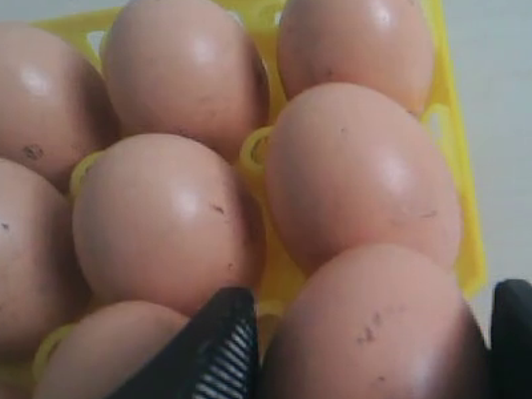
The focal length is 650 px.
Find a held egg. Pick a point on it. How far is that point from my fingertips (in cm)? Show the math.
Where the fingertips would meet: pixel (372, 335), depth ≈ 12.0 cm
Held egg: pixel (373, 389), depth ≈ 9.3 cm
Ahead = object depth − fingertip depth = 9.3 − 12.0 = -2.7 cm
Right of the fingertips ≈ 0.0 cm
Down from the fingertips ≈ 0.0 cm
Straight-line distance = √(ahead² + right² + down²) = √((-2.7)² + 0.0² + 0.0²) = 2.7 cm
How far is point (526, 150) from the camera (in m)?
0.208
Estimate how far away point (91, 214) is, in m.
0.144
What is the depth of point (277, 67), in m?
0.181
